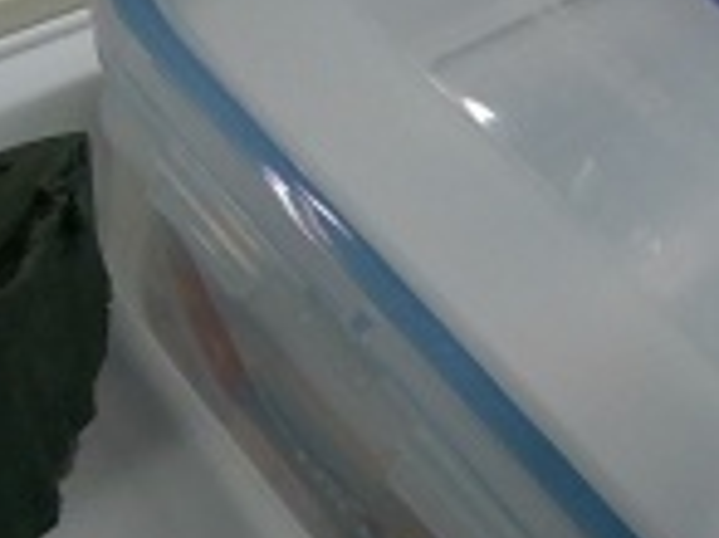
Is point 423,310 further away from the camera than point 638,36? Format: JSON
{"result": false}

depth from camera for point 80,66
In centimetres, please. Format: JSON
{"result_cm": 20.1}

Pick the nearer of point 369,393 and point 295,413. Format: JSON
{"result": "point 369,393"}

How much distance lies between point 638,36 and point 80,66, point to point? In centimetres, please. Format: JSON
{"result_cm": 11.0}

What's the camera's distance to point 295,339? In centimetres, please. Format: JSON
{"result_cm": 12.2}

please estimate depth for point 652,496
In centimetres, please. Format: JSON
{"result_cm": 10.4}

